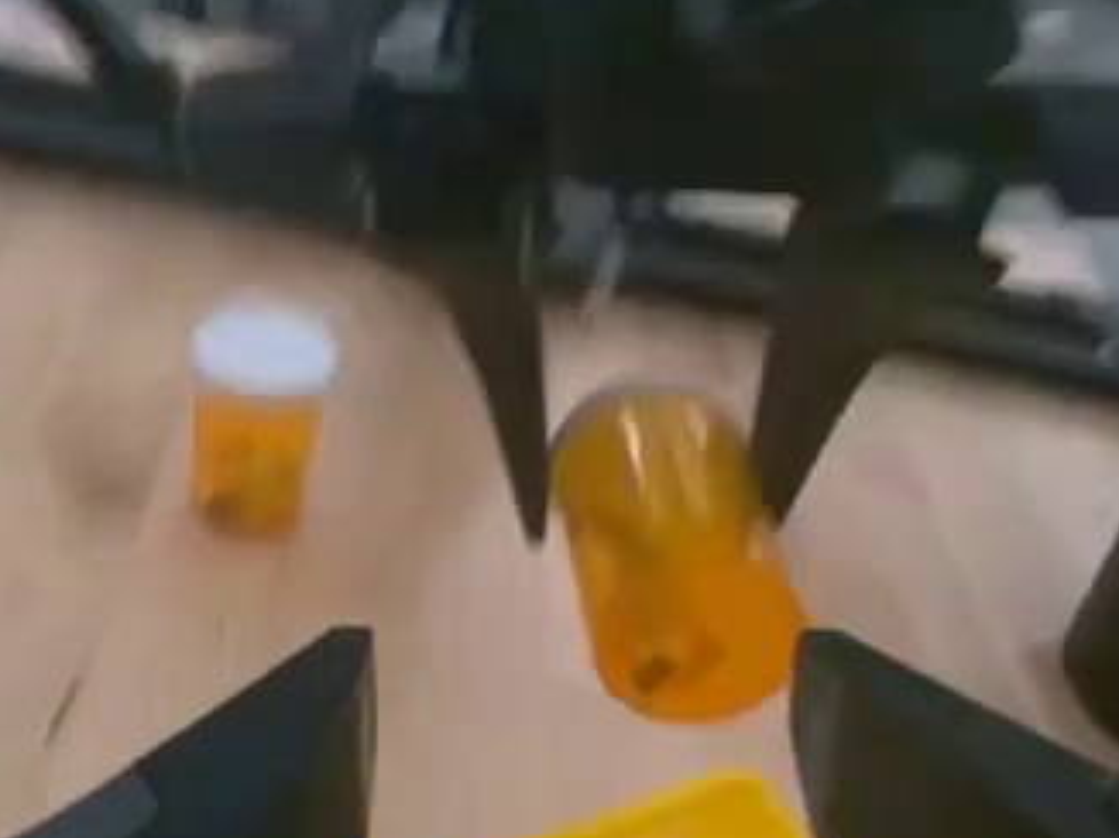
the bottle seen at x=688, y=602 long side	7.0 centimetres.
the bottle seen at x=688, y=602 width (real)	3.9 centimetres.
